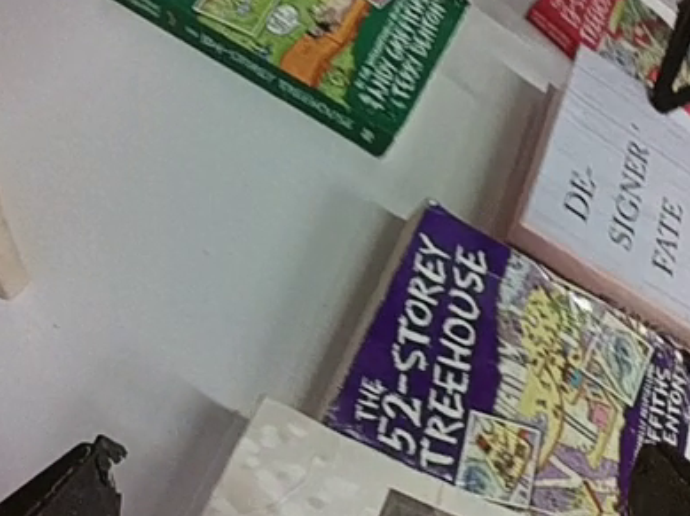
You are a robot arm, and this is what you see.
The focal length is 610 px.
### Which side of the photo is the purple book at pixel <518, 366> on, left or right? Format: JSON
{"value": "right"}

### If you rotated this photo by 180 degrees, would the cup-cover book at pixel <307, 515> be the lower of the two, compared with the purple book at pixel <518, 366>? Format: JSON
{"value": "no"}

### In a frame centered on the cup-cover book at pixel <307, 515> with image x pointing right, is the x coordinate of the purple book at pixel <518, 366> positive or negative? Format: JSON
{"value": "positive"}

